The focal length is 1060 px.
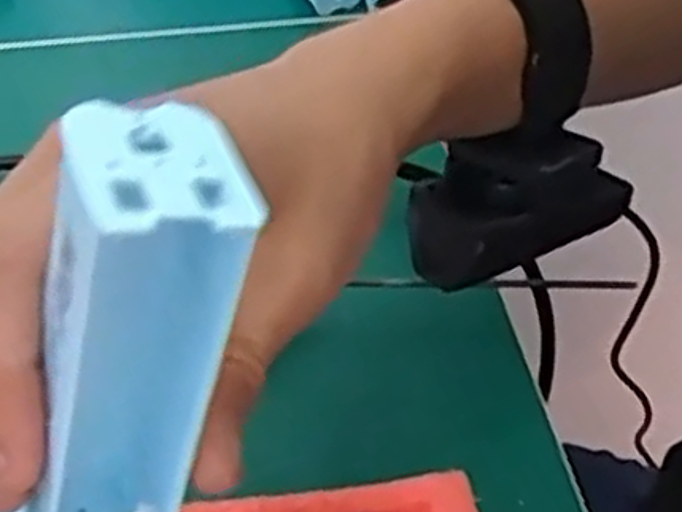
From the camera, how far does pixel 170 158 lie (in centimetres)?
15.9

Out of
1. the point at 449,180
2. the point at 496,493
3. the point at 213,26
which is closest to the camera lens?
the point at 449,180

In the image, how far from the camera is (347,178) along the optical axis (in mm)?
229

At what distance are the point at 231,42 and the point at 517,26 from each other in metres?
0.251

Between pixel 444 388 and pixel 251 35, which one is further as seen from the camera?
pixel 251 35

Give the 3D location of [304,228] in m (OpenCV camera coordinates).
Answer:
(-0.008, -0.006, 0.218)

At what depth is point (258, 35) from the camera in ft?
1.691

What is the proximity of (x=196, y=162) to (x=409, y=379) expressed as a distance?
21.9 cm

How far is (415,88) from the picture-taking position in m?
0.258

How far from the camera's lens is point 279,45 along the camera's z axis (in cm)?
51.9

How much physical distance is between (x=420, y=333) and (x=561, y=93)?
0.103 metres

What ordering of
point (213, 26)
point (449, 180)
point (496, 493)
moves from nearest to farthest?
1. point (449, 180)
2. point (496, 493)
3. point (213, 26)

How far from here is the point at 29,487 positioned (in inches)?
7.16

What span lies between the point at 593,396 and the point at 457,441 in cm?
22.0

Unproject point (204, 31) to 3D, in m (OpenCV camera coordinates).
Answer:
(-0.066, -0.109, 0.512)

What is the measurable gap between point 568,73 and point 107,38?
264 mm

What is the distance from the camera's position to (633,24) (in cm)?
34.3

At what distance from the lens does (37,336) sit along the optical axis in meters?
0.177

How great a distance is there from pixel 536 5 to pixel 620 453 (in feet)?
1.077

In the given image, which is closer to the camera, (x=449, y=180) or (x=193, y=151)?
(x=193, y=151)

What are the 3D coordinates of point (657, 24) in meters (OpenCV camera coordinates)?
(0.099, -0.073, 0.347)

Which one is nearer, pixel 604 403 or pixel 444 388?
pixel 444 388

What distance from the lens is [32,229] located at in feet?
0.587
